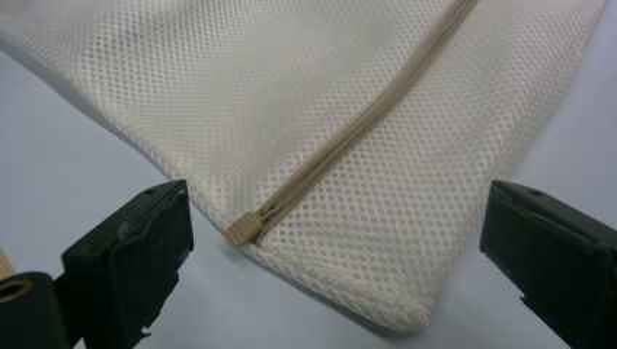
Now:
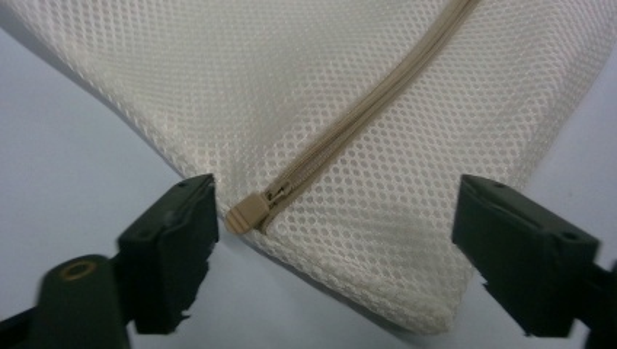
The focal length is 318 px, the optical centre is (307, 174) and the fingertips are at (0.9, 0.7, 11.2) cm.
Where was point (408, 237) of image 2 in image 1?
[386, 245]
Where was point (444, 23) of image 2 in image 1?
[417, 59]
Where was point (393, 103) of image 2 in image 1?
[372, 131]
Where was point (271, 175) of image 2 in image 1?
[264, 197]
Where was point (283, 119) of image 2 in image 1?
[276, 151]
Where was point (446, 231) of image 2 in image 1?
[420, 238]
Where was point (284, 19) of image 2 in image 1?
[281, 70]
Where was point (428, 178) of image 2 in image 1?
[403, 192]
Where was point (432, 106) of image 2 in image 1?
[408, 131]
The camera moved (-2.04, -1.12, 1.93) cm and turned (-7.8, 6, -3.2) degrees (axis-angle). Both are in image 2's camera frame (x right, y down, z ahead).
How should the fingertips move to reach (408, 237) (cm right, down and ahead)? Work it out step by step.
Same point in image 1: (386, 245)
Lens distortion: small
With the camera's turn undone = (386, 245) rotated by (7.8, -6, 3.2) degrees = (347, 203)
Disparity in x = 347 - 408 = -61 px
Pixels from centre = 347 - 307 = 40 px
Depth = (focal length * move right - pixels from centre * move ahead) / disparity = (318 * (-2.04) - 40 * 1.93) / (-61) = (-648.72 - 77.2) / (-61) = -725.92 / (-61) = 11.9 cm
Right of the camera = (x - centre x) * depth / focal length = (408 - 307) * 11.9 / 318 = 3.8 cm
Down from the camera = (y - centre y) * depth / focal length = (237 - 174) * 11.9 / 318 = 2.4 cm
Offset = (right, down, depth) - fingertips = (3.8, 2.4, 11.9) - (0.9, 0.7, 11.2) = (2.9, 1.7, 0.7) cm
Between the fingers? no
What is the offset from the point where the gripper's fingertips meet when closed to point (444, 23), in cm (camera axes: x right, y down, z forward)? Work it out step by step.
Same point in image 1: (417, 59)
Lens distortion: small
With the camera's turn undone = (417, 59) rotated by (7.8, -6, 3.2) degrees = (394, 18)
Disparity in x = 394 - 444 = -50 px
Pixels from centre = 394 - 307 = 87 px
Depth = (focal length * move right - pixels from centre * move ahead) / disparity = (318 * (-2.04) - 87 * 1.93) / (-50) = (-648.72 - 167.91) / (-50) = -816.63 / (-50) = 16.3 cm
Right of the camera = (x - centre x) * depth / focal length = (444 - 307) * 16.3 / 318 = 7.0 cm
Down from the camera = (y - centre y) * depth / focal length = (23 - 174) * 16.3 / 318 = -7.7 cm
Offset = (right, down, depth) - fingertips = (7.0, -7.7, 16.3) - (0.9, 0.7, 11.2) = (6.1, -8.4, 5.1) cm
Between the fingers? no
